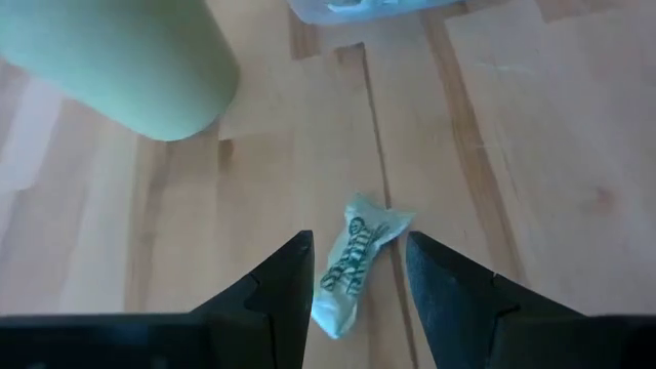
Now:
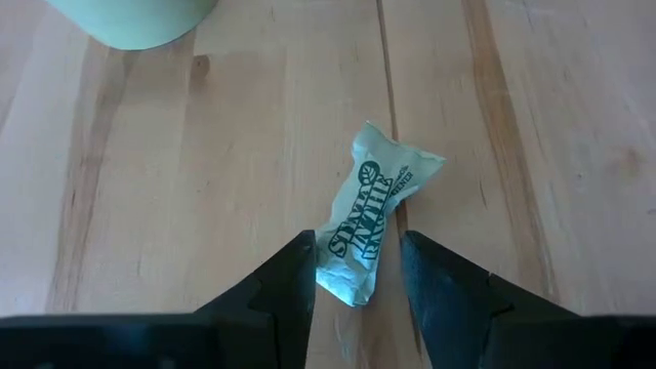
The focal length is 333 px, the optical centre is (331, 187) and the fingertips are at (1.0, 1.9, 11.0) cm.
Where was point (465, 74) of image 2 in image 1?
[444, 130]
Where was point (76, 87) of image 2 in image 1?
[132, 176]
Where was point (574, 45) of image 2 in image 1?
[540, 95]
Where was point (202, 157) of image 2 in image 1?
[232, 226]
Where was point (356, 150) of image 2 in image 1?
[348, 210]
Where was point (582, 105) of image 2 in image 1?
[552, 149]
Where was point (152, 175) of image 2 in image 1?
[193, 245]
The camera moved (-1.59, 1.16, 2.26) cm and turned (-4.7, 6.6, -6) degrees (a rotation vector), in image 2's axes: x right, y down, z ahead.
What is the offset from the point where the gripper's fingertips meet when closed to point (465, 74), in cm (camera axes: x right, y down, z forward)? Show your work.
Same point in image 1: (444, 130)
Lens distortion: small
Corrected for the turn = (444, 130) rotated by (4.7, -6.6, 6) degrees = (411, 114)
Shift in x = 411 - 465 = -54 px
Pixels from centre = 411 - 331 = 80 px
Depth = (focal length * move right - pixels from centre * move ahead) / shift = (333 * (-1.59) - 80 * 2.26) / (-54) = (-529.47 - 180.8) / (-54) = -710.27 / (-54) = 13.2 cm
Right of the camera = (x - centre x) * depth / focal length = (465 - 331) * 13.2 / 333 = 5.3 cm
Down from the camera = (y - centre y) * depth / focal length = (74 - 187) * 13.2 / 333 = -4.5 cm
From the fingertips = (right, down, depth) - fingertips = (5.3, -4.5, 13.2) - (1.0, 1.9, 11.0) = (4.3, -6.4, 2.2) cm
Between the fingers? no
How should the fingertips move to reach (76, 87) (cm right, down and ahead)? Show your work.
Same point in image 1: (132, 176)
Lens distortion: small
Corrected for the turn = (132, 176) rotated by (4.7, -6.6, 6) degrees = (78, 122)
Shift in y = 122 - 87 = 35 px
Pixels from centre = 122 - 187 = -65 px
Depth = (focal length * move down - pixels from centre * move ahead) / shift = (333 * 1.16 - (-65) * 2.26) / 35 = (386.28 - (-146.9)) / 35 = 533.18 / 35 = 15.2 cm
Right of the camera: about -11.8 cm
Down from the camera: about -4.6 cm
From the fingertips = (right, down, depth) - fingertips = (-11.8, -4.6, 15.2) - (1.0, 1.9, 11.0) = (-12.8, -6.5, 4.2) cm
Between the fingers? no
